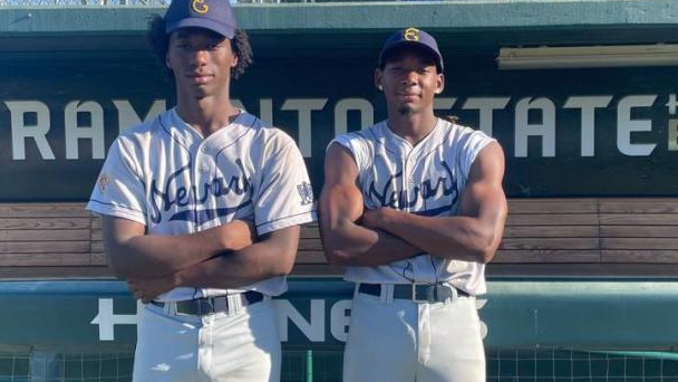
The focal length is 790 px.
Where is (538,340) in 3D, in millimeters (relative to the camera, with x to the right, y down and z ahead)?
(622, 465, 2444)

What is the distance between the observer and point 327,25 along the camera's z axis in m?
3.44

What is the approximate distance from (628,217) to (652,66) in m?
0.83

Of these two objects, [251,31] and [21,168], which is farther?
[21,168]

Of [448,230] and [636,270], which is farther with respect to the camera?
[636,270]

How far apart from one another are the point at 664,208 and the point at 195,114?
9.73 feet

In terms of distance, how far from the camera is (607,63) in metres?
3.97

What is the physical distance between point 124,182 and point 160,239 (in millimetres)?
215

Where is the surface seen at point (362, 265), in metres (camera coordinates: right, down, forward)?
(0.07, 0.21, 2.26)

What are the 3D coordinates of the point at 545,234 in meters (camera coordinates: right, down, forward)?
(1.15, 0.24, 4.35)

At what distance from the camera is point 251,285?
7.29 feet

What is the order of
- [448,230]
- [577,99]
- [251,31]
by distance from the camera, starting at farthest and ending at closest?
[577,99] → [251,31] → [448,230]

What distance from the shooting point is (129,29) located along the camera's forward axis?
3.50 metres

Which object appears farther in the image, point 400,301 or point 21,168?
point 21,168

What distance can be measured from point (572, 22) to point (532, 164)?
107 cm

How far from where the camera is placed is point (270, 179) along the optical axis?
7.31 feet

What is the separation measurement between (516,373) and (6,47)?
315 centimetres

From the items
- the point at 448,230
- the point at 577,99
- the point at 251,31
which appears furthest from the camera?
the point at 577,99

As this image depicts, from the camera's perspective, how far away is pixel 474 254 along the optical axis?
85.9 inches

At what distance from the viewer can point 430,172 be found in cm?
235

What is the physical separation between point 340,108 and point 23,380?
2020mm

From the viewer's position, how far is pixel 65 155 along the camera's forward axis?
14.4 feet

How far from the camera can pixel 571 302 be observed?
245 cm
